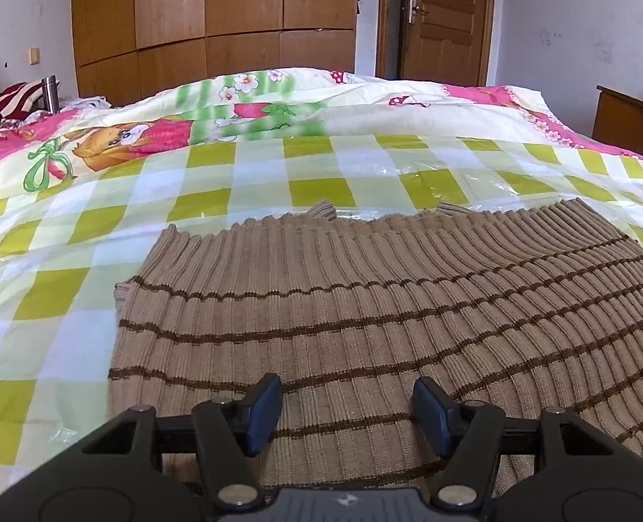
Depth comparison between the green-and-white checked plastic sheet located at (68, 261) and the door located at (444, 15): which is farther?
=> As for the green-and-white checked plastic sheet located at (68, 261) and the door located at (444, 15), the farther away is the door.
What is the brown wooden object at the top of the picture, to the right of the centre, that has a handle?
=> A door
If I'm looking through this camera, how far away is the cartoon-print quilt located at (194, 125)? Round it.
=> The camera sees the cartoon-print quilt located at (194, 125) at a depth of 47 cm.
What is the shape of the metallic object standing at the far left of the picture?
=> Cylindrical
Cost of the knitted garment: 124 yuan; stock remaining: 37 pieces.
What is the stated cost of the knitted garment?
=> The stated cost of the knitted garment is 124 yuan.
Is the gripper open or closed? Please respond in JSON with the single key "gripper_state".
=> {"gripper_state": "open"}
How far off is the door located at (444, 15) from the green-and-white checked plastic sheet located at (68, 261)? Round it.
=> The distance from the green-and-white checked plastic sheet located at (68, 261) to the door located at (444, 15) is 271 cm.
